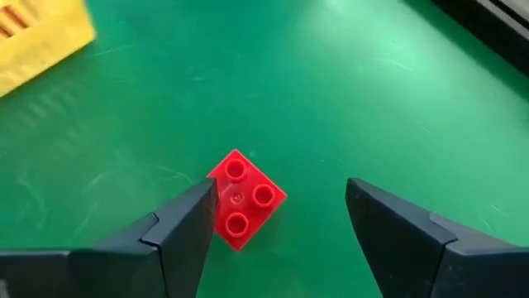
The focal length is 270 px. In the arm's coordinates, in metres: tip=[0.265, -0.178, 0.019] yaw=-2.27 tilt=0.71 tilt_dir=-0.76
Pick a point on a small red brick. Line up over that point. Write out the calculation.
Small red brick: pixel (246, 197)
Going straight down, the gripper lands at: (286, 199)
Offset right in the image ≈ -0.017 m
Offset up in the image ≈ 0.000 m
Image right, in the arm's axes = (cos(yaw), sin(yaw)) = (cos(-2.27), sin(-2.27)) = (-0.644, -0.765)
Image up, in the arm's axes = (-sin(yaw), cos(yaw)) = (0.765, -0.644)
Move = offset right · image right + offset up · image up = -0.017 · (-0.644, -0.765) + 0.000 · (0.765, -0.644) = (0.011, 0.013) m
New position = tip + move = (0.265, -0.178) + (0.011, 0.013) = (0.276, -0.165) m
Distance to move = √(0.011² + 0.013²) = 0.017 m
Lined up before the move (within 0.02 m)? 0.017 < 0.02, so yes
